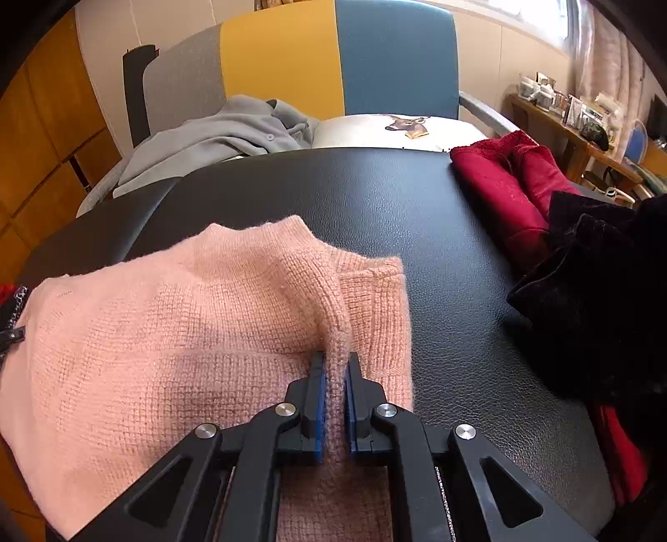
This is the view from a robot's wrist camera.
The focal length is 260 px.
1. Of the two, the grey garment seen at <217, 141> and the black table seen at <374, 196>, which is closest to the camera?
black table
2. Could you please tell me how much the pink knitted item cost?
I'm sorry, but the photo doesn't show its price, so I can't tell.
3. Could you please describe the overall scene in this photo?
A two-fingered black gripper is pinching a soft pink knitted item over a black, leather-like surface. Other pieces of fabric in grey, deep red and black lie around the surface. In the background there is a chair back with grey, yellow and blue panels, and a cluttered wooden desk near a curtain.
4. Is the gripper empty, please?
No, the gripper is holding a fold of pink knitted fabric.
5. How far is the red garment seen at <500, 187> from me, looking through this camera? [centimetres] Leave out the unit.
19.5
